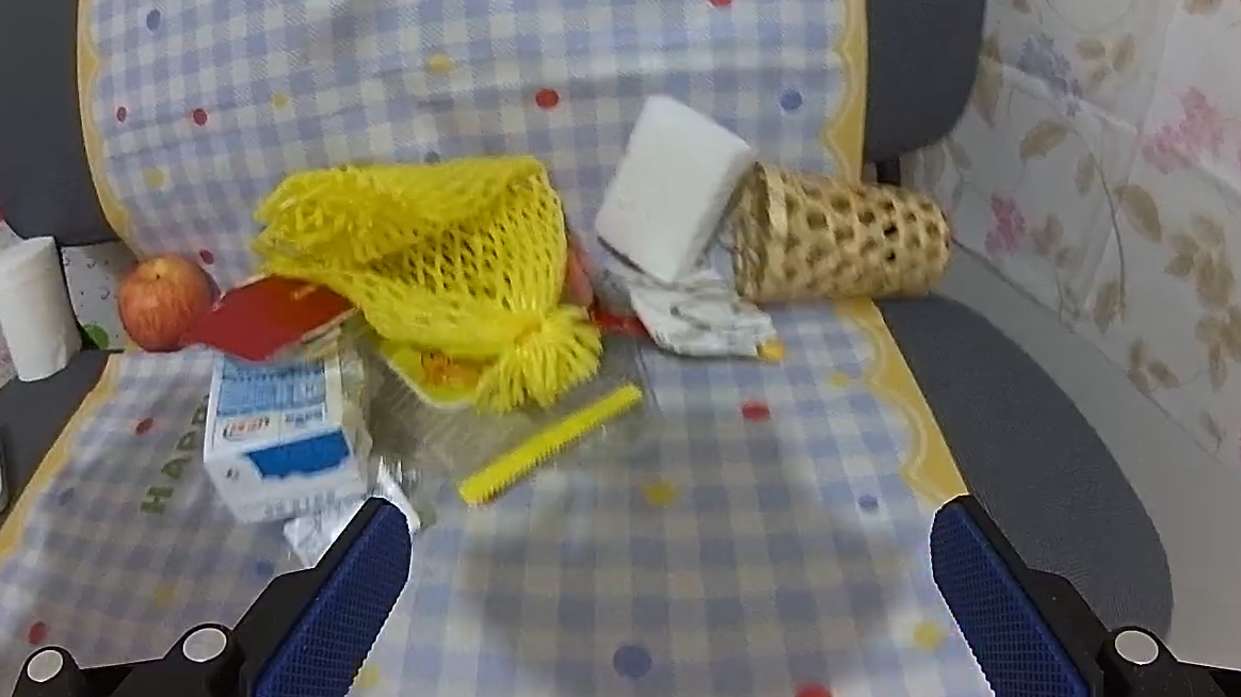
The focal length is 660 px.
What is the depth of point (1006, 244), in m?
0.542
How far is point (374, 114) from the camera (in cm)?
38.2
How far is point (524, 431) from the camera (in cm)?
28.6
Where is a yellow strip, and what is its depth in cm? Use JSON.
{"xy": [554, 444], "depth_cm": 29.3}
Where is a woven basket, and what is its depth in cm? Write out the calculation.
Location: (837, 241)
Edge pixels: (830, 300), (848, 180)
Size in pixels = sqrt((848 - 830)^2 + (300 - 180)^2) = 121 px
Actual size: about 7.7 cm
Distance = focal length * actual size / size in pixels = 660 * 7.7 / 121 = 42.0 cm
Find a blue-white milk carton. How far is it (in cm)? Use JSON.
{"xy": [288, 423], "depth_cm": 23.4}
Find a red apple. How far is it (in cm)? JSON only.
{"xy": [165, 301], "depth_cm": 38.1}
